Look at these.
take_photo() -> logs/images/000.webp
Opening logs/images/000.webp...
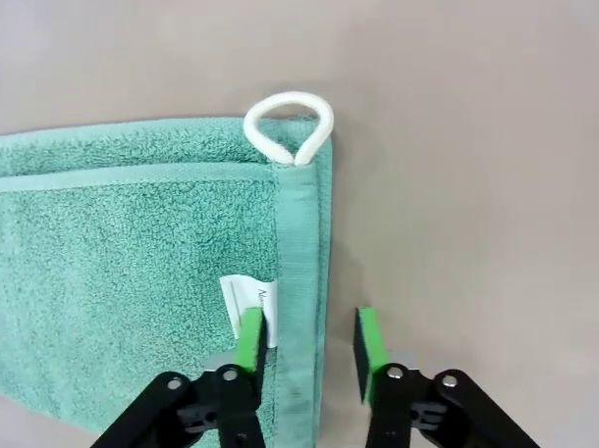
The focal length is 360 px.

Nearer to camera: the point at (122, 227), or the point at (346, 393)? point at (122, 227)
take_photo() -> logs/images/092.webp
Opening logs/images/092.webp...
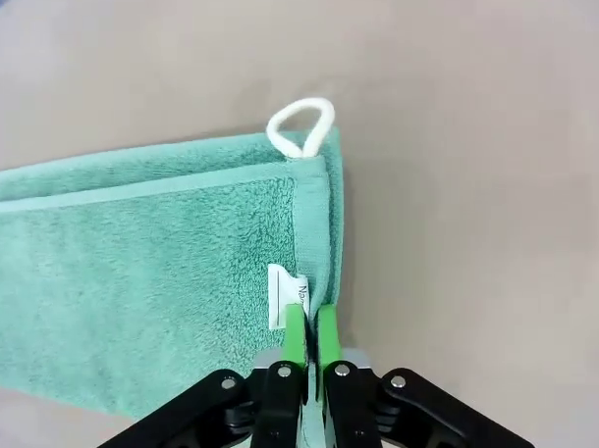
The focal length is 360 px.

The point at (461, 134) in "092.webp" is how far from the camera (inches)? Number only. 7.0
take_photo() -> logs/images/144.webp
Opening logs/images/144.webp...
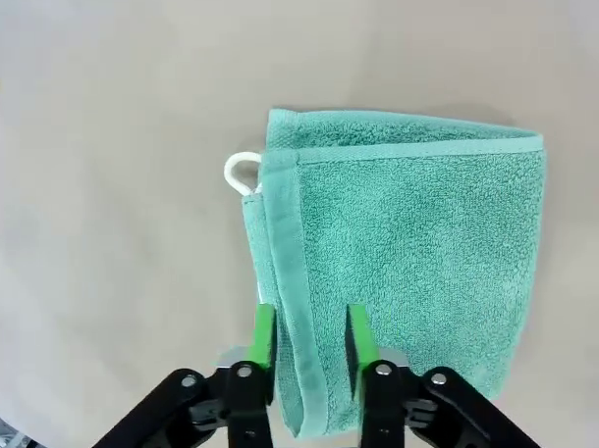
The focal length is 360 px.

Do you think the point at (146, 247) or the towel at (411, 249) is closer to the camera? towel at (411, 249)
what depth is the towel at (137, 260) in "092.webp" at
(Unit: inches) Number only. 7.4
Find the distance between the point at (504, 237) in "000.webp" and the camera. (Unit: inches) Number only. 5.6
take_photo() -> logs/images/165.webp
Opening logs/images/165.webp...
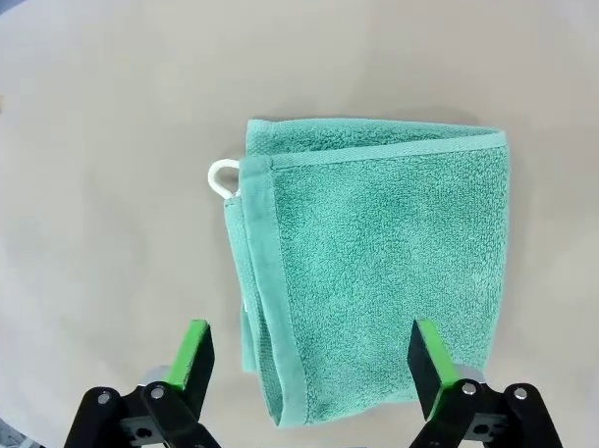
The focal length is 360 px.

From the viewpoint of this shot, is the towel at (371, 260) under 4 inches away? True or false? false
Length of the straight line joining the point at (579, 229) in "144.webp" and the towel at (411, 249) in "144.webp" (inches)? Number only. 5.1
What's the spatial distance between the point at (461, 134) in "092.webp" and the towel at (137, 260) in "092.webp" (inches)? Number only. 7.7
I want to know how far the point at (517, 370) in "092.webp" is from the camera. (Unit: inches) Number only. 8.0
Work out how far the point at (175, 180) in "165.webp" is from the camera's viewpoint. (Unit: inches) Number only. 9.3
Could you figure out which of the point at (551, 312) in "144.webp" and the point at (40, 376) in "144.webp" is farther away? point at (40, 376) in "144.webp"
